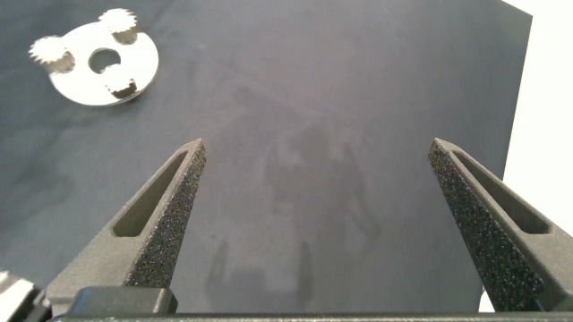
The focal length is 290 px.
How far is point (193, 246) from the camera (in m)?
0.241
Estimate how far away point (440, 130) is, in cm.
28.6
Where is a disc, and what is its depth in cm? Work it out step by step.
Pixel: (140, 58)
Opposite edges: (52, 83), (152, 41)
Apparent size = sqrt((152 - 52)^2 + (83 - 41)^2) = 108 px
Physical size ≈ 11.0 cm
Depth = focal length * physical size / apparent size = 290 * 11.0 / 108 = 29.5 cm
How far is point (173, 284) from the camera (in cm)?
23.0
